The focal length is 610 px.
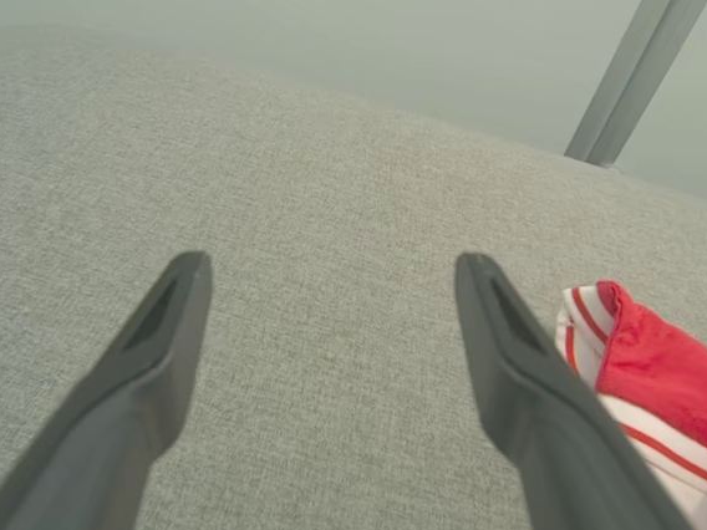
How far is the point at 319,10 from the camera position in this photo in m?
0.717

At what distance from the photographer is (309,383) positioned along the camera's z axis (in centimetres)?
22.7

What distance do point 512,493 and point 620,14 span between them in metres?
0.652

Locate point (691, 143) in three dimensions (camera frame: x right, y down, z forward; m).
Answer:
(0.419, -0.151, 0.769)

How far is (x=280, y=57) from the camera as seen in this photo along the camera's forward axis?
0.752 metres

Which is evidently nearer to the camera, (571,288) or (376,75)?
(571,288)

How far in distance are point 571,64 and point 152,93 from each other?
0.553 metres

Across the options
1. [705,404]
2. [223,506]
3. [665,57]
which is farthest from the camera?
[665,57]

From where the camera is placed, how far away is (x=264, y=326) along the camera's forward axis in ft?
0.793

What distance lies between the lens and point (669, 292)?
0.334 m

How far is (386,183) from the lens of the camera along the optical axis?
1.153 feet

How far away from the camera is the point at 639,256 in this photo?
0.357 meters

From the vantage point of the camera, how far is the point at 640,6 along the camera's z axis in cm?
69.0

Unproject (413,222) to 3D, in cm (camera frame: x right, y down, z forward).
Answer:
(3.2, -2.3, 32.6)

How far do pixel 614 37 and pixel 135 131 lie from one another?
0.604 metres

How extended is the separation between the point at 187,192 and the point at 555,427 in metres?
0.249

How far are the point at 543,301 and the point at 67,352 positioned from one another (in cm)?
21.1

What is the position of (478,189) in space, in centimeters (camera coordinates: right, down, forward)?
(7.6, -4.6, 37.2)

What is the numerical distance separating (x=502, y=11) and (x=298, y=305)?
58.2 centimetres

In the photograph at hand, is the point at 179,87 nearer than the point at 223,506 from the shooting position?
No

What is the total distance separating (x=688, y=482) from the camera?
23.0 cm

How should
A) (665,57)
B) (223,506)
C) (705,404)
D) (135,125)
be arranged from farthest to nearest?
1. (665,57)
2. (135,125)
3. (705,404)
4. (223,506)
